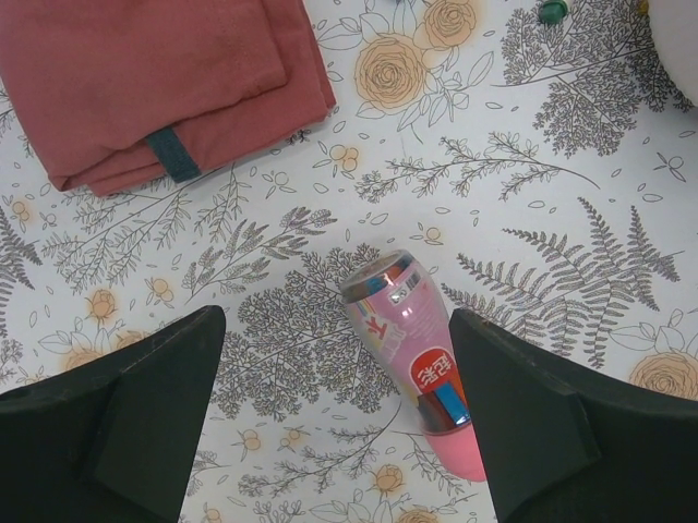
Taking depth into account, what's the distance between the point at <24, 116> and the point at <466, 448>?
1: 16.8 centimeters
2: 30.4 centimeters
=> 2
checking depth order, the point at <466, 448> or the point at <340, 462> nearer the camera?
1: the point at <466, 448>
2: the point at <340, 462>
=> 1
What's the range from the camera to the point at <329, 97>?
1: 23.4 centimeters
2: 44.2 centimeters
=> 1
